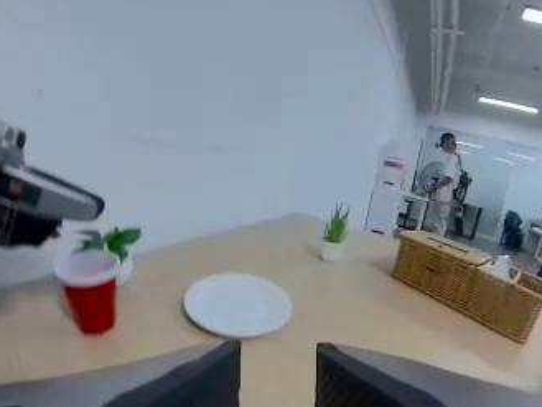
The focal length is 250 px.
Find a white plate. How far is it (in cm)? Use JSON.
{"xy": [238, 302], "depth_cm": 36.4}
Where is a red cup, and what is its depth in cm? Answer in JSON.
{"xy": [89, 295], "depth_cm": 22.1}
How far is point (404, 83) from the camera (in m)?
2.89
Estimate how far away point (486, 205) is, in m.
3.75
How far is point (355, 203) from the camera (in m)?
2.04
